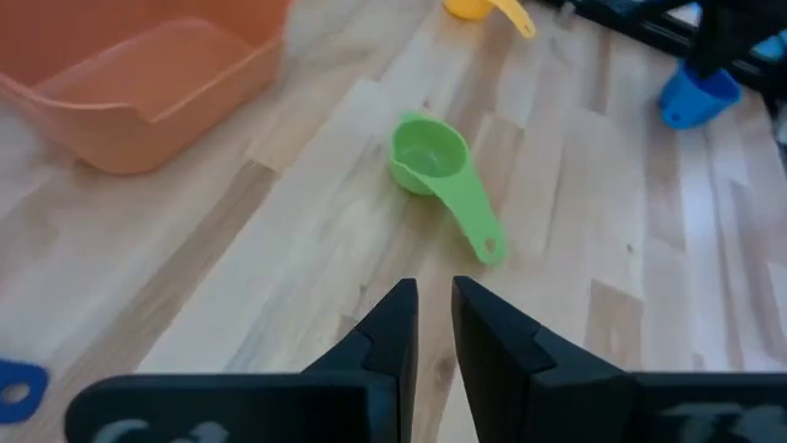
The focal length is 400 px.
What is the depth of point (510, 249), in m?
0.34
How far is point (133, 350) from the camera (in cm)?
22.8
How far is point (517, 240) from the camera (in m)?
0.34
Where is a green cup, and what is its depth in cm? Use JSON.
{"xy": [431, 153], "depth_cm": 35.6}
